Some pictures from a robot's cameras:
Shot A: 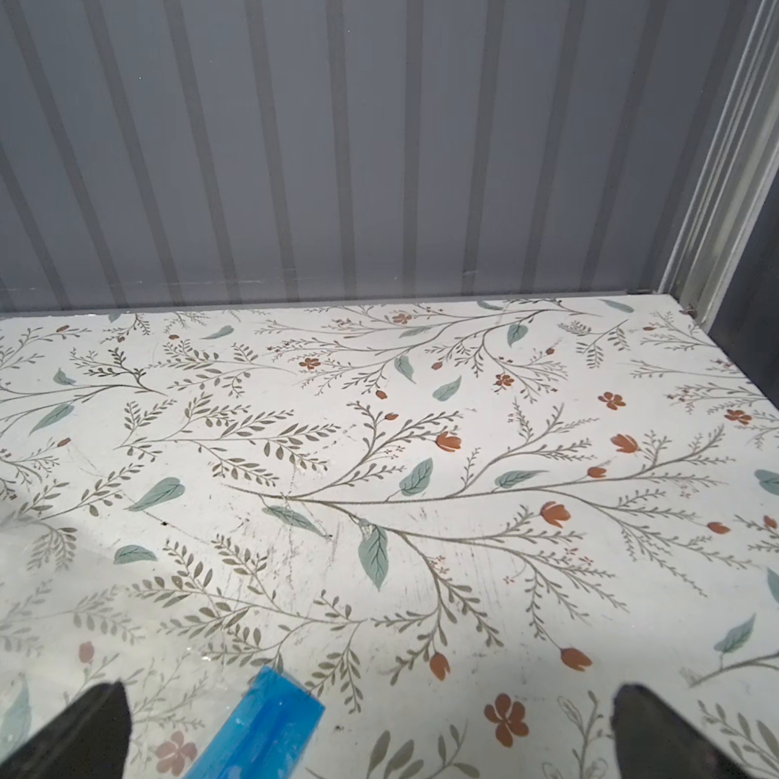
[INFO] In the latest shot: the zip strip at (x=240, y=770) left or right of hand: Left.
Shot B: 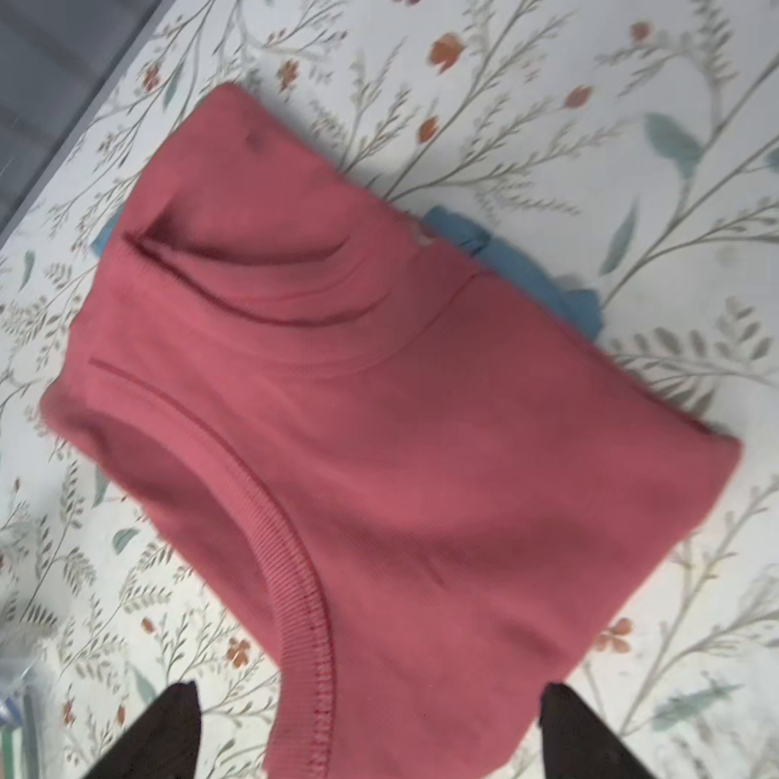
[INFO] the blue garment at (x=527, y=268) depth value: 0.194 m.
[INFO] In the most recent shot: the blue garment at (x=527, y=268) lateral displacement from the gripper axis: 0.059 m right.
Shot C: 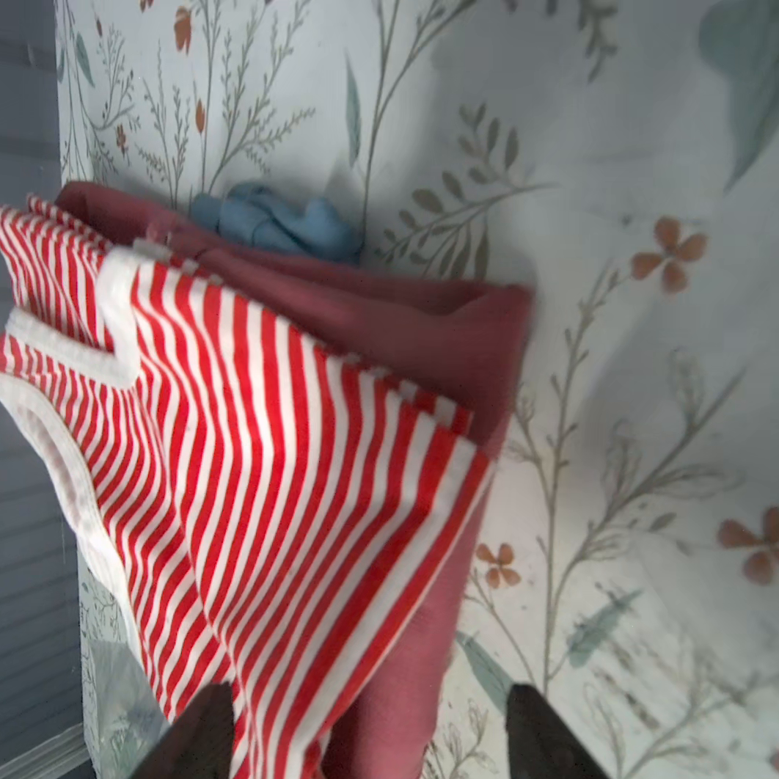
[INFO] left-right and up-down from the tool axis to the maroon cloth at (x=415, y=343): 0.009 m right, 0.054 m up.
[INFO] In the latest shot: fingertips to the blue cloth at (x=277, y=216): 0.127 m.
